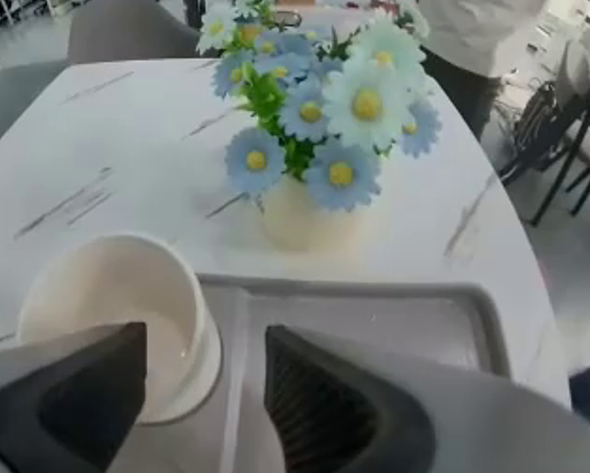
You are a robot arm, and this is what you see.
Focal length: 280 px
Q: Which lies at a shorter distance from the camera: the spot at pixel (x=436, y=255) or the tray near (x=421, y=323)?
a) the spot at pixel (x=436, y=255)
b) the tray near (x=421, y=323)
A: b
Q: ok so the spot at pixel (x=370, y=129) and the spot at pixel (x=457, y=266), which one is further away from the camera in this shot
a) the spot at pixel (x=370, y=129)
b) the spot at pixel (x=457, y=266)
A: b
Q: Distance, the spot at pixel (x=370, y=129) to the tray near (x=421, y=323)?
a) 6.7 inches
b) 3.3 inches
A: a
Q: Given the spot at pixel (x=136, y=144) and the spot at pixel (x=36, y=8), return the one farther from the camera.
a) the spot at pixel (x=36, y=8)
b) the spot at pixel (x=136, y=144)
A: a
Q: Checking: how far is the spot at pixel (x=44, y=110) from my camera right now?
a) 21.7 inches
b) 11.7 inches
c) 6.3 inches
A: b
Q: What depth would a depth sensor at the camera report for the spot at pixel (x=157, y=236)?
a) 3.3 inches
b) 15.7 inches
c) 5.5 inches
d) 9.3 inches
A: d
